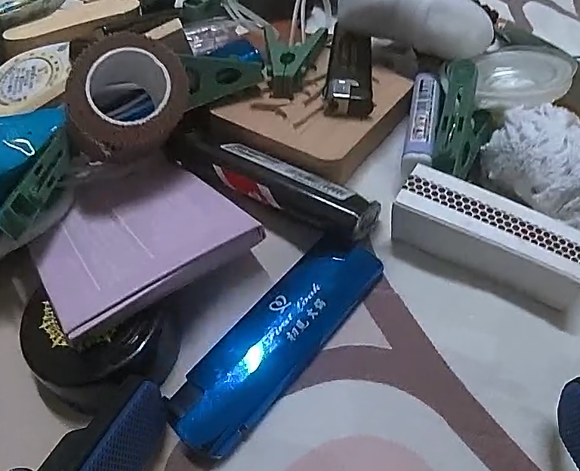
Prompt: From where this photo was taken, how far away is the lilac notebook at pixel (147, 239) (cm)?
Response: ~13.3cm

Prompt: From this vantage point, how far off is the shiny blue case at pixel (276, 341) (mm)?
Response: ~120mm

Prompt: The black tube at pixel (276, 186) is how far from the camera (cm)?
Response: ~14.7cm

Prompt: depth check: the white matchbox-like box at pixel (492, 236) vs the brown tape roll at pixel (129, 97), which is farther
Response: the brown tape roll

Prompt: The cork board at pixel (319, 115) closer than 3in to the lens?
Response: no

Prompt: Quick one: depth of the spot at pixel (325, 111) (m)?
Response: ~0.178m

